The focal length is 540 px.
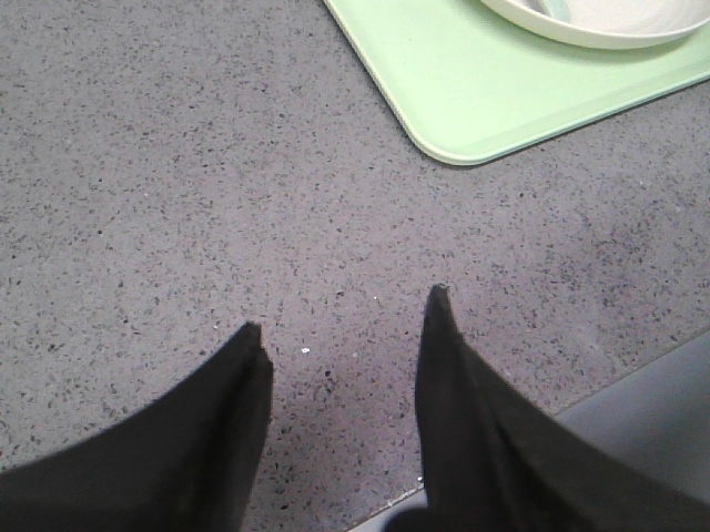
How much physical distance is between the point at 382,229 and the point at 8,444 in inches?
7.87

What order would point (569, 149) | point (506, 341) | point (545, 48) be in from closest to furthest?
point (506, 341)
point (569, 149)
point (545, 48)

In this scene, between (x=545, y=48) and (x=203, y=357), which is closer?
(x=203, y=357)

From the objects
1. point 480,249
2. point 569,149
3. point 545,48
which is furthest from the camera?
point 545,48

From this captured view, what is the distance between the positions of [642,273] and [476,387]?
0.255 meters

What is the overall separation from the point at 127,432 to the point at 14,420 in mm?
206

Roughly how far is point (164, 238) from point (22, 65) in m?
0.151

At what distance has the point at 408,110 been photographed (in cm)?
34.1

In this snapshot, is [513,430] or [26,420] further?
[26,420]

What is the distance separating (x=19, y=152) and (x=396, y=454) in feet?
0.838

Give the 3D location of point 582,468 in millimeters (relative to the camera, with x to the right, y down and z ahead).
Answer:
(29, 29, 70)

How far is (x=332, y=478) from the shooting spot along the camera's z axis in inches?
9.47

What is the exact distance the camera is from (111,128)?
315mm

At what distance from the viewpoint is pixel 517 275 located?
297 millimetres

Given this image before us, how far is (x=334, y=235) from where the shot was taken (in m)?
0.297

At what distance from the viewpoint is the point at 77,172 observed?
29.9cm

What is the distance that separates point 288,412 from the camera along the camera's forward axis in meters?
0.252

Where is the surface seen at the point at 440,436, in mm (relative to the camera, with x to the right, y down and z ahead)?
(17, 38, 106)

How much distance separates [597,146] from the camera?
34.5cm

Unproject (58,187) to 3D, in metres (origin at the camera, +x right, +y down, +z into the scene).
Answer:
(-0.159, -0.029, 0.293)

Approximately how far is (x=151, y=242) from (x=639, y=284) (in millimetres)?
264

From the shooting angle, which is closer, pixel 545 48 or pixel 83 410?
pixel 83 410

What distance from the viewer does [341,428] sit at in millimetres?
251
